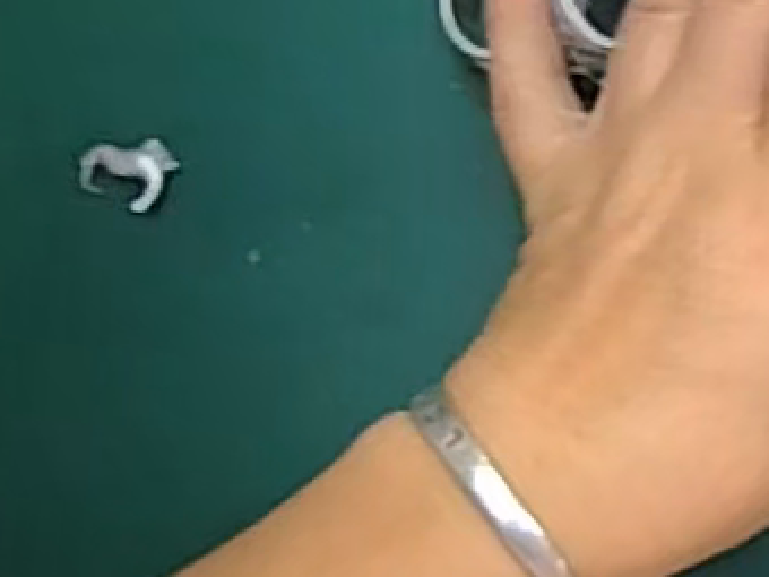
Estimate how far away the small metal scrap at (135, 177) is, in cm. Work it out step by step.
Edges: (77, 172), (178, 172)
Real size ≈ 2.3 cm
Apparent size = 178 - 77 = 101 px
Focal length ≈ 1510 px
Depth = focal length * real size / apparent size = 1510 * 2.3 / 101 = 34.4 cm
